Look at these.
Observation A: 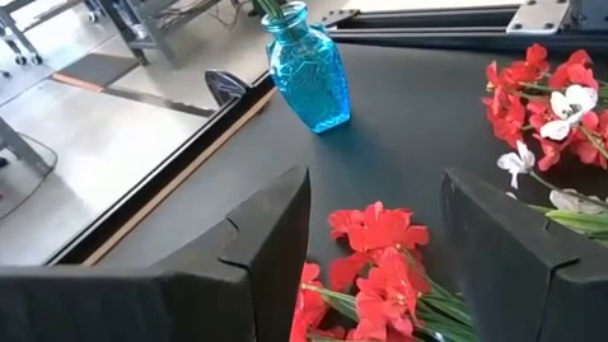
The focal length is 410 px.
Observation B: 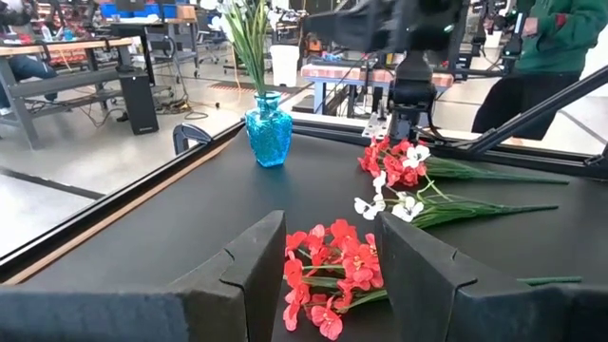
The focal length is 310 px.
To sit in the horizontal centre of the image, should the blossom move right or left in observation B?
Left
